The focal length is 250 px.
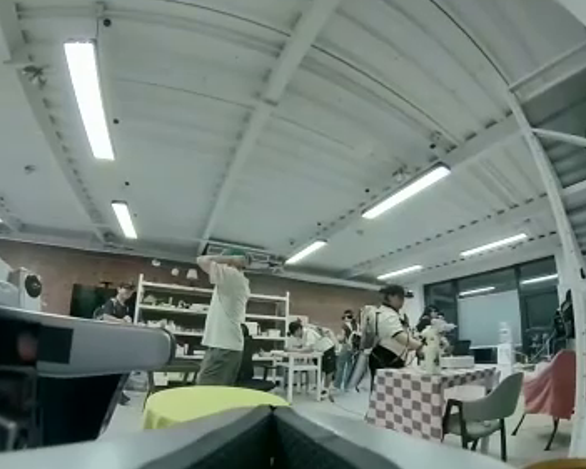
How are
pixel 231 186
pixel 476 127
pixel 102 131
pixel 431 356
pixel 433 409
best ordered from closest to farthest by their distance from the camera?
pixel 433 409 < pixel 431 356 < pixel 102 131 < pixel 476 127 < pixel 231 186

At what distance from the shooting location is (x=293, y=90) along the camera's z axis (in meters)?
2.070

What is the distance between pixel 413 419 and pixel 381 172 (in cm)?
260.8

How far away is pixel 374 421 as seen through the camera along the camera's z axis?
1.641 m

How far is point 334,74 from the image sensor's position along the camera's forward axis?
75.17 inches

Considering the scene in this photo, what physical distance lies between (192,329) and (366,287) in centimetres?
412.6

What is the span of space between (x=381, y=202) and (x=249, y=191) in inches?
68.35

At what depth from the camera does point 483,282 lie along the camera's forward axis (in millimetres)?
4839

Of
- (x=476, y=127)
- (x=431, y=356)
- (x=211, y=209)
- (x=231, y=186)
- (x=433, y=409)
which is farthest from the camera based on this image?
(x=211, y=209)

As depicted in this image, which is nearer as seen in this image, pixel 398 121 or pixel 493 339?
pixel 398 121

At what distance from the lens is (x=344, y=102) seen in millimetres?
2162

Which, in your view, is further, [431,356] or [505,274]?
[505,274]

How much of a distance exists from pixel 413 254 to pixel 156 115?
4933 mm

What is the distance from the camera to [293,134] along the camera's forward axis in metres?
2.540

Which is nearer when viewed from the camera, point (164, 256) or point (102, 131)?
point (102, 131)

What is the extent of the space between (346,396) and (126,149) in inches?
194.03

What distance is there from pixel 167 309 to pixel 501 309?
687.3 centimetres

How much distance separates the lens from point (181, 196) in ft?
11.437

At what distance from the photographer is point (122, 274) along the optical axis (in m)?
4.402

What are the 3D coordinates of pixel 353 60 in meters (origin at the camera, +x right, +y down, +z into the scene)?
(0.460, -1.332, 1.789)

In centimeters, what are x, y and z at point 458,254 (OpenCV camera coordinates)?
(343.2, 30.0, 478.0)

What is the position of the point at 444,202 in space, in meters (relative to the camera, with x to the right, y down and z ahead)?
(2.237, -0.531, 3.515)

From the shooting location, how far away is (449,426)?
1168 millimetres
